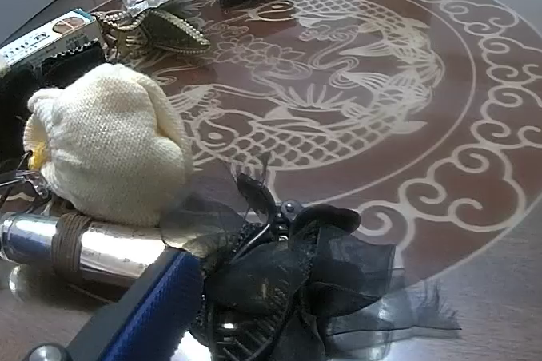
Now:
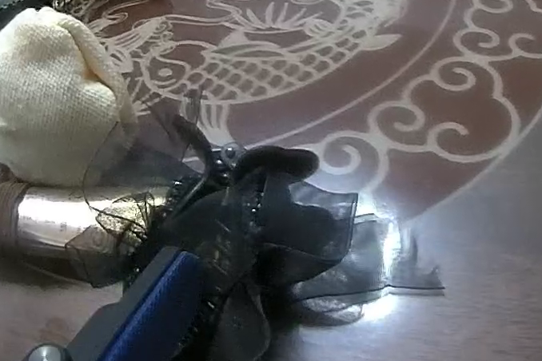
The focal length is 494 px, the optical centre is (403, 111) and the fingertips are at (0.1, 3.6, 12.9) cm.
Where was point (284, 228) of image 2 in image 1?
[333, 271]
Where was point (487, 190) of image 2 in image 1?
[497, 254]
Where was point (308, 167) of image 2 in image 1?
[354, 224]
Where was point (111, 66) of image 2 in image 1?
[178, 125]
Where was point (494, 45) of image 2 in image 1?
[506, 135]
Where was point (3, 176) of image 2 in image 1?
[59, 207]
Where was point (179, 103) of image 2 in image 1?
[229, 164]
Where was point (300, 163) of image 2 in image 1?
[348, 220]
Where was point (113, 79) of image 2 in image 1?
[180, 136]
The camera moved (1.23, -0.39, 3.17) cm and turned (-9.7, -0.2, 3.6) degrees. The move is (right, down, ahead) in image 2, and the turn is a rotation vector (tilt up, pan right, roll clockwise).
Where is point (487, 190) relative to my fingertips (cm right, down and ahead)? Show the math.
In image 1: (497, 254)
Lens distortion: too large to triangulate
Depth by eye ≈ 15.3 cm
Right of the camera = (x − centre x) × depth / focal length = (487 − 403) × 15.3 / 494 = 2.6 cm
Down from the camera = (y − centre y) × depth / focal length = (190 − 111) × 15.3 / 494 = 2.4 cm
From the fingertips = (right, down, depth) − fingertips = (2.6, 2.4, 15.3) − (0.1, 3.6, 12.9) = (2.5, -1.2, 2.4) cm
Would the fingertips close on that exact spot? no
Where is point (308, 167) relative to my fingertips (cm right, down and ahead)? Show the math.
In image 1: (354, 224)
Lens distortion: small
Without the rotation = (354, 224) rotated by (9.7, 0.2, -3.6) degrees = (361, 141)
Parallax in x = 361 − 308 = 53 px
Pixels from centre = 361 − 403 = -42 px
Depth = (focal length × move right − pixels from centre × move ahead) / parallax = (494 × 1.23 − (-42) × 3.17) / 53 = (607.62 − (-133.14)) / 53 = 740.76 / 53 = 14.0 cm
Right of the camera = (x − centre x) × depth / focal length = (308 − 403) × 14.0 / 494 = -2.7 cm
Down from the camera = (y − centre y) × depth / focal length = (167 − 111) × 14.0 / 494 = 1.6 cm
From the fingertips = (right, down, depth) − fingertips = (-2.7, 1.6, 14.0) − (0.1, 3.6, 12.9) = (-2.8, -2.0, 1.1) cm
Would the fingertips close on that exact spot? no
